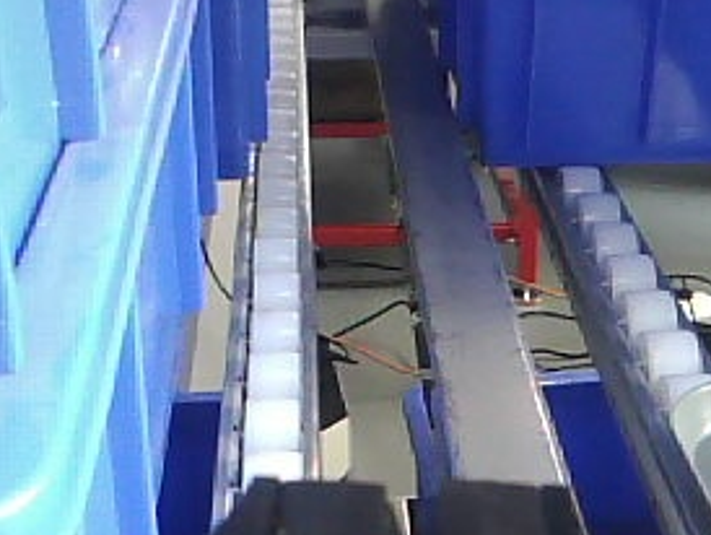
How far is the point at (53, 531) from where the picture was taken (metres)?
0.197

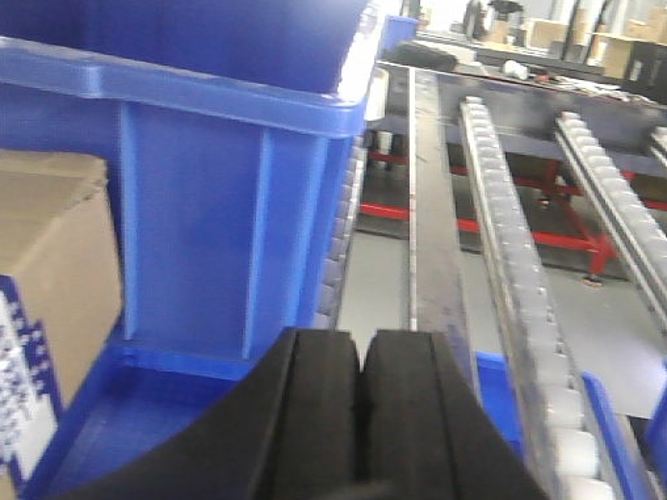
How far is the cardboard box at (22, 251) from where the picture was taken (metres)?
0.260

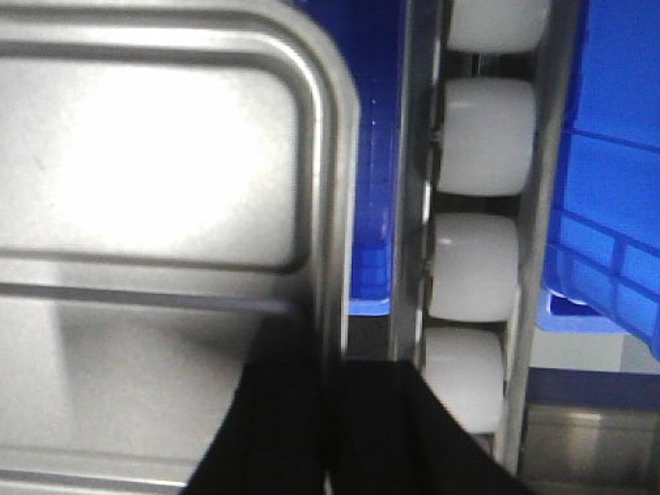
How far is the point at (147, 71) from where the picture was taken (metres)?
0.110

